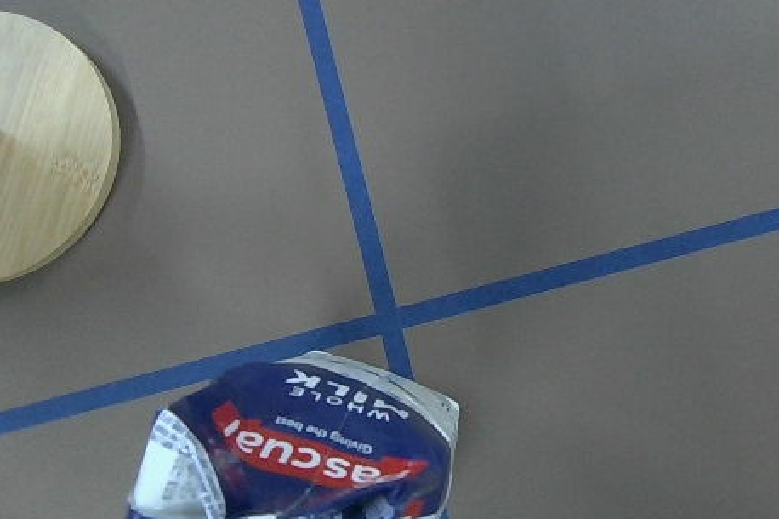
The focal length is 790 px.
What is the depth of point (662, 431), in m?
0.357
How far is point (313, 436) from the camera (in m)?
0.209
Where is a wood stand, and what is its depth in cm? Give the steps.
Location: (17, 131)
Opposite edges: (17, 16), (17, 276)
Size in pixels = 276 − 16 = 260 px
Physical size ≈ 12.1 cm
Distance from the camera = focal length × physical size ÷ size in pixels = 790 × 12.1 ÷ 260 = 36.8 cm
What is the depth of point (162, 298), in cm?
36.3
